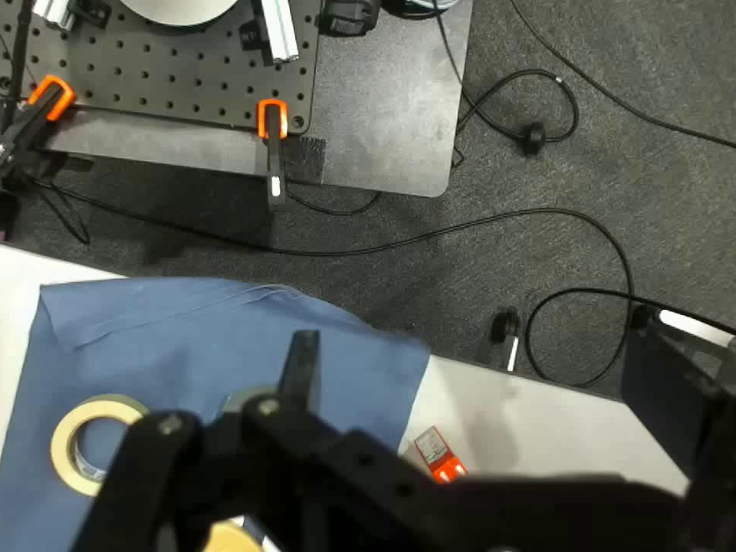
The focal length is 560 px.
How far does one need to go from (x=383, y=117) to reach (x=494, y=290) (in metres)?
0.915

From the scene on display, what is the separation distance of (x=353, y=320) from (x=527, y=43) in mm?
1007

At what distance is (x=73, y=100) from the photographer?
21.29 inches

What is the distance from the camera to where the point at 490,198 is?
4.636 feet

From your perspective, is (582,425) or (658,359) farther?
(582,425)

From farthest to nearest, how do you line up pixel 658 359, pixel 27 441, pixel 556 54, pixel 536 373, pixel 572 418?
pixel 536 373 > pixel 556 54 > pixel 572 418 > pixel 27 441 > pixel 658 359

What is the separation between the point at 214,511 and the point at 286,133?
1.627ft

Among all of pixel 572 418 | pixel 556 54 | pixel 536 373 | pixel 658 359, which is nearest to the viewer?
pixel 658 359

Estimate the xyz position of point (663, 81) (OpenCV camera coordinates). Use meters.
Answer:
(0.739, -0.487, 1.419)

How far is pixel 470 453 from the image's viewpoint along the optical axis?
0.705 metres

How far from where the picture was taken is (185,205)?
1.359m

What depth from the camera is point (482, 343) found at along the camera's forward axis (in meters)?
1.452

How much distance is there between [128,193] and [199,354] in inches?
33.08

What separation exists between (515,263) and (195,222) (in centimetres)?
80.4

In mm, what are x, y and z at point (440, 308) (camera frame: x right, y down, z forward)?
(184, 83, 1431)

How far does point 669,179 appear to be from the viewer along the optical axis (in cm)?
146.3

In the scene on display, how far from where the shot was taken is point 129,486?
0.300 feet

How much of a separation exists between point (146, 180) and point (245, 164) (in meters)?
0.865

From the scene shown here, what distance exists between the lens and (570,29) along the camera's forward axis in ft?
4.509

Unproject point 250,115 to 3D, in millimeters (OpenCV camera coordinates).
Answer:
(-118, -161, 562)

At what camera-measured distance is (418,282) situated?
1.419 metres

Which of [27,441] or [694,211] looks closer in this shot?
[27,441]

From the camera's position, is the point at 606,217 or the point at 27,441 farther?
the point at 606,217
